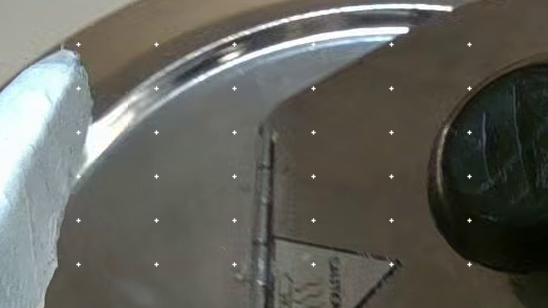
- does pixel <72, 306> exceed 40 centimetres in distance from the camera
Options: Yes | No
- No
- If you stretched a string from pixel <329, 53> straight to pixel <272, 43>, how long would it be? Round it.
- 2 centimetres
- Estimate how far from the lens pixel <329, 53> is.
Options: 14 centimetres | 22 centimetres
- 22 centimetres
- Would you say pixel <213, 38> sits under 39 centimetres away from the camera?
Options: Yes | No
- Yes
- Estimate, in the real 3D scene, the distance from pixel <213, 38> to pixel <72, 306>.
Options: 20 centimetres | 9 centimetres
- 9 centimetres
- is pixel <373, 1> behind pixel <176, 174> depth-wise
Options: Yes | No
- Yes
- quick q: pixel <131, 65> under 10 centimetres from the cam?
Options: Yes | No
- No
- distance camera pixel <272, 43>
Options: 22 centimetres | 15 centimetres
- 22 centimetres
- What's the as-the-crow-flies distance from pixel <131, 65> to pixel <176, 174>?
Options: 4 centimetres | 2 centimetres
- 4 centimetres
